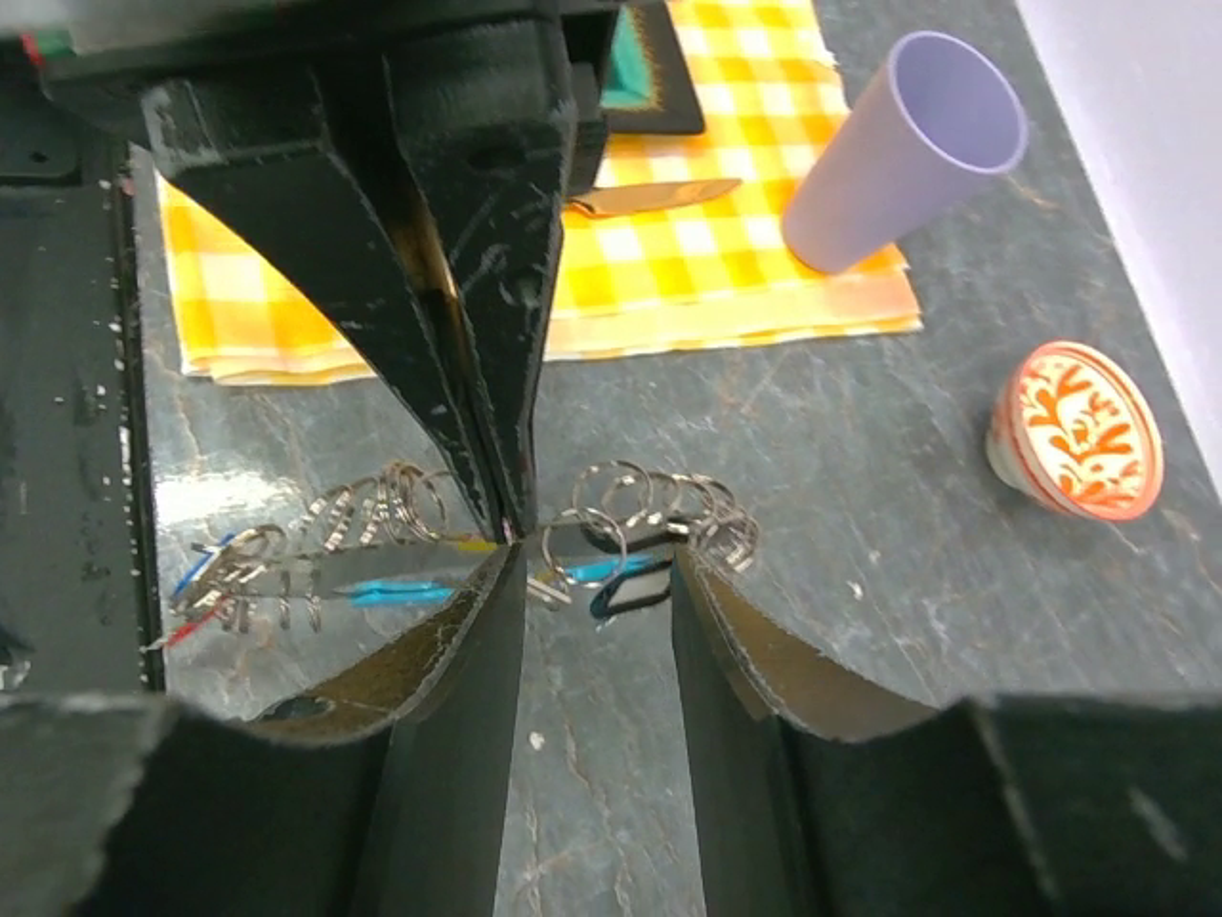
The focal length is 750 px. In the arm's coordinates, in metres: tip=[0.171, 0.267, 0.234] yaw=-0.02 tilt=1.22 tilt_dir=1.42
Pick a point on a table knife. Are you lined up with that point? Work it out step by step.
Table knife: at (650, 195)
Spot straight below the gripper: (444, 655)
Error right in the picture ≈ 0.105 m
Error up in the picture ≈ 0.274 m
Picture right, in the arm's axes = (cos(yaw), sin(yaw)) = (cos(-0.02), sin(-0.02)) = (1.000, -0.020)
Picture up, in the arm's axes = (-sin(yaw), cos(yaw)) = (0.020, 1.000)
Move = error right × picture right + error up × picture up = 0.105 × (1.000, -0.020) + 0.274 × (0.020, 1.000) = (0.110, 0.272) m
New position = tip + move = (0.171, 0.267) + (0.110, 0.272) = (0.281, 0.539) m
Length of the move = √(0.110² + 0.272²) = 0.293 m
Lined up (within 0.02 m)? 0.293 ≥ 0.02, so no
